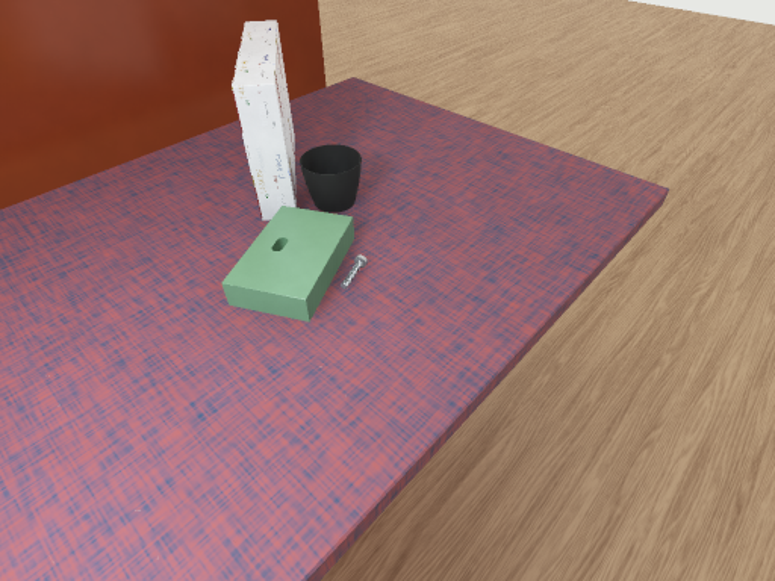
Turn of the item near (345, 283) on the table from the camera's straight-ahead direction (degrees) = 22
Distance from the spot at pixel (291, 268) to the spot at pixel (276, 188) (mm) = 146
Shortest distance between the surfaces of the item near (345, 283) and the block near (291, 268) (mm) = 16
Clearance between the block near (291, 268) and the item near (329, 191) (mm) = 37
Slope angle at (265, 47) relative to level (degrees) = 0
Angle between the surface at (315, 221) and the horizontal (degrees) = 0
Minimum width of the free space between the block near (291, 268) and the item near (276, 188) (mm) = 18
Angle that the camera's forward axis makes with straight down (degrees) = 46
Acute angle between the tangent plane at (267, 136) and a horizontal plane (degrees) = 90
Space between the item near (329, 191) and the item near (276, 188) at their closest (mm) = 13
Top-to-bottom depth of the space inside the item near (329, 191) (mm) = 62
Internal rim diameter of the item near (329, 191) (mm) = 79
